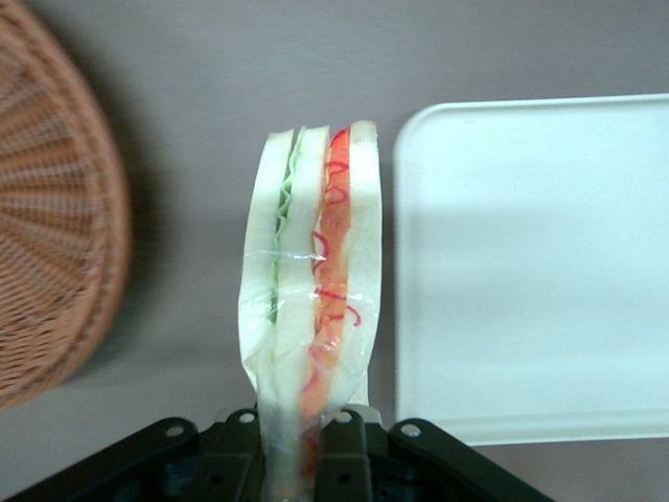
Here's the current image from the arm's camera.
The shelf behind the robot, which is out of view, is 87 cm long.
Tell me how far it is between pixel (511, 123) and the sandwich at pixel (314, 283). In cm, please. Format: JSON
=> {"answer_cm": 21.4}
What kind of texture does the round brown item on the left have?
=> A woven wicker texture
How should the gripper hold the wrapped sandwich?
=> Grip it gently so the soft bread and filling don't get squashed.
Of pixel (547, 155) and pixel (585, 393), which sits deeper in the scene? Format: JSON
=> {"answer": "pixel (585, 393)"}
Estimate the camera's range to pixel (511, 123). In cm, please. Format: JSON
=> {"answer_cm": 27.4}
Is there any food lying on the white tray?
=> No, it's empty.
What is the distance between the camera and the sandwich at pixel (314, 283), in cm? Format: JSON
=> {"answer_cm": 13.3}
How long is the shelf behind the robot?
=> The shelf behind the robot is 87 cm long.
